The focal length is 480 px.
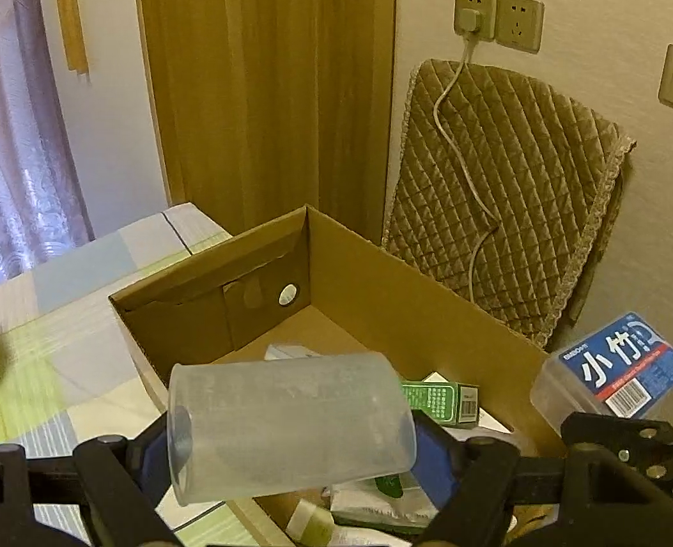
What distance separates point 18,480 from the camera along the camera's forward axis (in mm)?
68

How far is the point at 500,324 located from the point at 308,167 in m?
0.62

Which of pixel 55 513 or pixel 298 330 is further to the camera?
pixel 298 330

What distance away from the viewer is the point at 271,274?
1.531ft

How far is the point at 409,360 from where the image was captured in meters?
0.44

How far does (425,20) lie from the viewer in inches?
31.29

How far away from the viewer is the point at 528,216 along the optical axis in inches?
28.63

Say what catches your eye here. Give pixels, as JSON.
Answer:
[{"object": "clear cup", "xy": [289, 425]}]

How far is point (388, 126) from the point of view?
0.98 m

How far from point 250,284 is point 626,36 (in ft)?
2.06

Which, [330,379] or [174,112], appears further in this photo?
[174,112]

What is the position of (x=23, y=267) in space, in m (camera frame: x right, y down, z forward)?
(-1.028, -0.034, 1.332)

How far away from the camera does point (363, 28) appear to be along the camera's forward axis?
0.80 meters

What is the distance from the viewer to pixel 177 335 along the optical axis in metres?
0.42

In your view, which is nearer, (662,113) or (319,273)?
(319,273)

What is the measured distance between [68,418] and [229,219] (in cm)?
47.8

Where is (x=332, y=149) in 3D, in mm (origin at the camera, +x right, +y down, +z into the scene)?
(-7, -239, 898)

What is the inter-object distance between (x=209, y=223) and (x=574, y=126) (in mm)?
557
